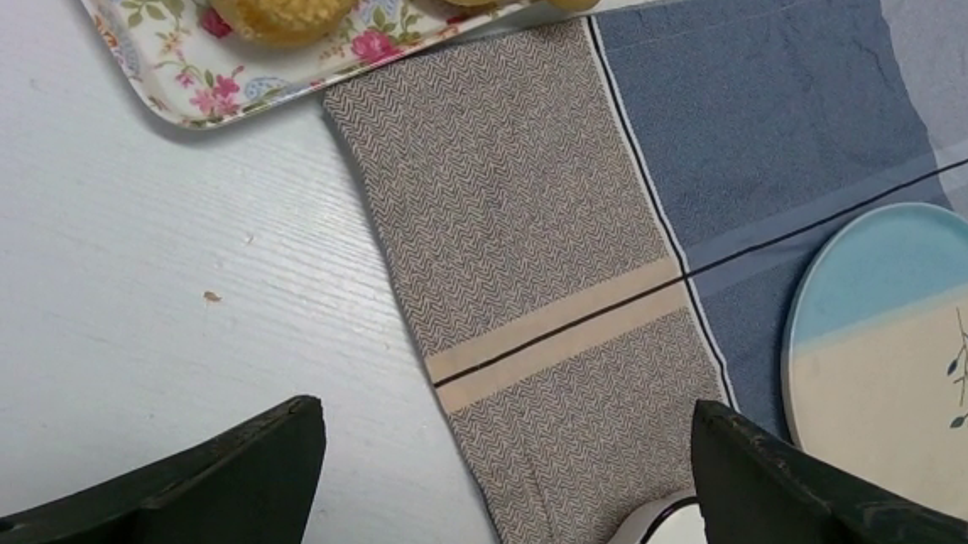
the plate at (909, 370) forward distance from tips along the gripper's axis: 16.0cm
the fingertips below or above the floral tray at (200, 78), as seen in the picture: below
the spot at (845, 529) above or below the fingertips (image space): below
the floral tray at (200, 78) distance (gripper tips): 22.8cm
